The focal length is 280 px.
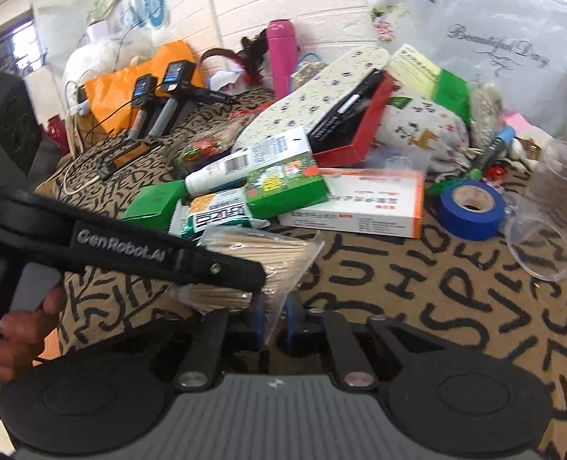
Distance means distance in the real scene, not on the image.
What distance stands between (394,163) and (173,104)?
0.516m

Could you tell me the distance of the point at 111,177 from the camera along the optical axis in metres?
0.445

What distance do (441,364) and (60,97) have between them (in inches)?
102.63

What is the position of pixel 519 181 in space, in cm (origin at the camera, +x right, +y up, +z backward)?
(24.2, 5.0, -21.1)

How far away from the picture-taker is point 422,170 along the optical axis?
215mm

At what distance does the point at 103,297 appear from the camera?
20.4 cm

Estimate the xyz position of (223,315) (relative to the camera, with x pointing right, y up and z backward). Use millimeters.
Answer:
(-20, -29, -91)

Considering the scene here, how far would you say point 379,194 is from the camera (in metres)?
0.208

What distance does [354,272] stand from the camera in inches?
7.16

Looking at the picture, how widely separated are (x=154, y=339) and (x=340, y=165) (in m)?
0.216

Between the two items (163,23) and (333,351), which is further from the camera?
(163,23)

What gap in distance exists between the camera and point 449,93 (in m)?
0.260

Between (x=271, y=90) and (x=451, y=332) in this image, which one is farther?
(x=271, y=90)

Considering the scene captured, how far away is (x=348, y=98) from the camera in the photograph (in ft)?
0.878

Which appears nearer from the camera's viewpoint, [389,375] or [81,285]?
[389,375]

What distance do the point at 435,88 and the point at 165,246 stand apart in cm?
33.3

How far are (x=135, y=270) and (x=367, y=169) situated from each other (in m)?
0.202

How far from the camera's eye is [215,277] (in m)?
0.127

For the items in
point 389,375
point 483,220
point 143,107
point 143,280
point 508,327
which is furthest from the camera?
point 143,107

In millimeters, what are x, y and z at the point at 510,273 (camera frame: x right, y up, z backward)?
(154, -29, -144)

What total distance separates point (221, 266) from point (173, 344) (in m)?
0.057

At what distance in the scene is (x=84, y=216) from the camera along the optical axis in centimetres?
8.9

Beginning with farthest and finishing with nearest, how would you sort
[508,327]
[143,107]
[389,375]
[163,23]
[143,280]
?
[163,23], [143,107], [143,280], [508,327], [389,375]
